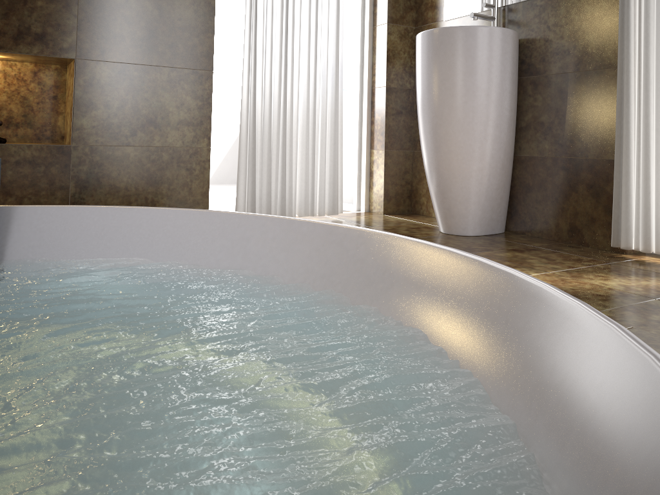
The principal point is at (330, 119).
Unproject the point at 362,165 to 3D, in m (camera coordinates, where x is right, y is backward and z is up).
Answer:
(0.19, -3.23, -0.27)

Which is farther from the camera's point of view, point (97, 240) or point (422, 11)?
point (422, 11)

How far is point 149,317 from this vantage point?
0.96 m

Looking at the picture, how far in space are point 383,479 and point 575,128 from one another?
2038mm

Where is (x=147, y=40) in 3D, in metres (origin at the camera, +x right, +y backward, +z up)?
(-0.80, -2.45, 0.35)

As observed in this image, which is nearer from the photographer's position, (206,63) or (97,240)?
(97,240)

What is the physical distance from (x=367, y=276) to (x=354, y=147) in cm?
218

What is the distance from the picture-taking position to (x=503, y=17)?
2663 millimetres

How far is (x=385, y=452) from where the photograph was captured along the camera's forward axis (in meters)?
0.57

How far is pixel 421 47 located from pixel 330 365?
1.88 meters

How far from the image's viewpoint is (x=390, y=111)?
3127 mm

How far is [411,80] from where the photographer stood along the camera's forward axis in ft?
10.5

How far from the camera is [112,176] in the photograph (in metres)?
2.36

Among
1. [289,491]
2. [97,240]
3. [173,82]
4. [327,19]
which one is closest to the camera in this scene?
[289,491]

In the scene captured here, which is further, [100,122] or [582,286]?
[100,122]

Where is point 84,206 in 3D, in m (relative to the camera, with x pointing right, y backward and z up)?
(-0.66, -1.49, -0.23)

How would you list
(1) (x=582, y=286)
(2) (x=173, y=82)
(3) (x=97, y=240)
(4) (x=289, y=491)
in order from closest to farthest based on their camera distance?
(4) (x=289, y=491) < (3) (x=97, y=240) < (1) (x=582, y=286) < (2) (x=173, y=82)

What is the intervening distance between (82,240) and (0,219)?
212 mm

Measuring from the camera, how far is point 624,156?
6.77 ft

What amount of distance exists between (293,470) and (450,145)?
193 centimetres

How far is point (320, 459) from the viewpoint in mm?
560

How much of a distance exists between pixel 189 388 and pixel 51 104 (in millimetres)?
2141

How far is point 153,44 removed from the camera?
8.08ft
